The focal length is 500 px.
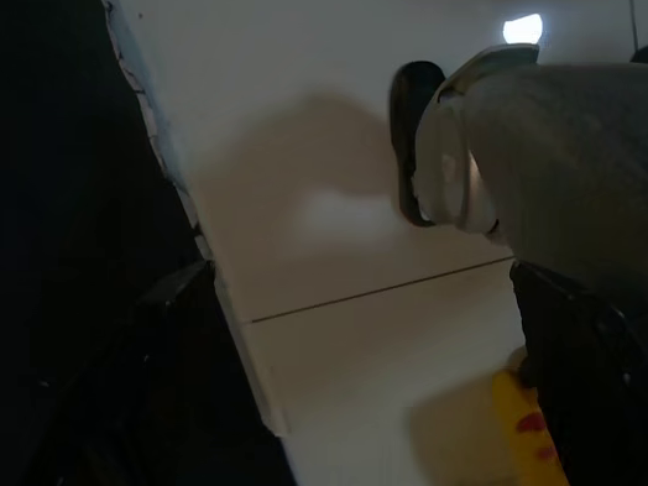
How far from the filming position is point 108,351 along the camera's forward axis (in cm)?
7.6

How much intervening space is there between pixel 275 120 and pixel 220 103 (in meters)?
0.060

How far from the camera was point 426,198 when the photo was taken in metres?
0.291

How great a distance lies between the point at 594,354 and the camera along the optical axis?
0.074 metres

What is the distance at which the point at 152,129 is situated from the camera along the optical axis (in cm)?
52.5

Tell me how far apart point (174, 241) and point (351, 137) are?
228 millimetres

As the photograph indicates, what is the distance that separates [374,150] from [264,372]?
12.22 inches

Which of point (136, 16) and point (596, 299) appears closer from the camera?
point (596, 299)

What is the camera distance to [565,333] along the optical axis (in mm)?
83

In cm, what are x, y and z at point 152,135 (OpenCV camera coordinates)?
(-18.2, -11.5, 52.6)

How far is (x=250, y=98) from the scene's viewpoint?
52.6 centimetres

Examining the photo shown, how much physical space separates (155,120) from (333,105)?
191mm

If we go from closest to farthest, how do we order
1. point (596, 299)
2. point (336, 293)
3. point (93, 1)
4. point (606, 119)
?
point (596, 299) → point (606, 119) → point (93, 1) → point (336, 293)

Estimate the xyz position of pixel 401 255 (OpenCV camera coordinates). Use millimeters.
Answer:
(90, 14, 579)

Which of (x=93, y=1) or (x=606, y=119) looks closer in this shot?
(x=606, y=119)

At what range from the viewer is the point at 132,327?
3.16 inches

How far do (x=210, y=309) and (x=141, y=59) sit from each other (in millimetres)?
478

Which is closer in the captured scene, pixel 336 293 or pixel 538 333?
pixel 538 333

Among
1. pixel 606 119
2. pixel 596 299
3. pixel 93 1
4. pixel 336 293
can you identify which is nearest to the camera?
pixel 596 299

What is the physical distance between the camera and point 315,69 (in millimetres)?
520

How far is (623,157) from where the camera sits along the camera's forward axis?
0.109 meters

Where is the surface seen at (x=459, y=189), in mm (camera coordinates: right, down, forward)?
(64, -25, 233)
